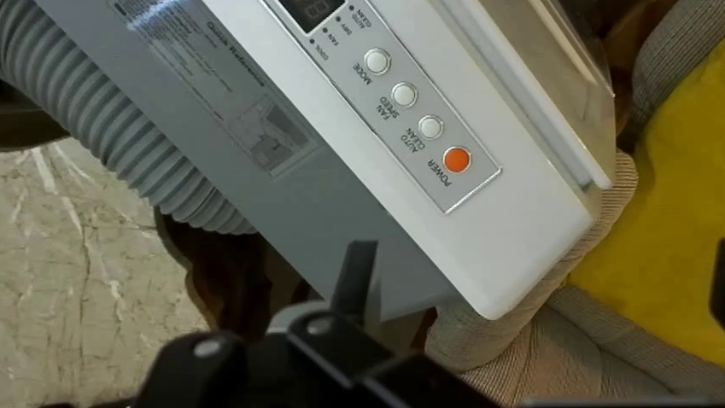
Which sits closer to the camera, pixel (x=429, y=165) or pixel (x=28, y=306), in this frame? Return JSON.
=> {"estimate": "pixel (x=429, y=165)"}
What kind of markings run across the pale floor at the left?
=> Marble-like veins and streaks
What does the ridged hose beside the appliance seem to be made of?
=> Flexible plastic
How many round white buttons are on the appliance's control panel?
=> There are three round white buttons on the panel.
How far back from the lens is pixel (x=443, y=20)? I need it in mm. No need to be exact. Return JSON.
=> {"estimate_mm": 360}
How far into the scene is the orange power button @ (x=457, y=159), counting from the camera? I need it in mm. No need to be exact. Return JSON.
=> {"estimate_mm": 385}
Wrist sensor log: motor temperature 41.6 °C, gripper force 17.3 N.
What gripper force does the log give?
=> 17.3 N
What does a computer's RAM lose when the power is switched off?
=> It loses the data it was temporarily holding.
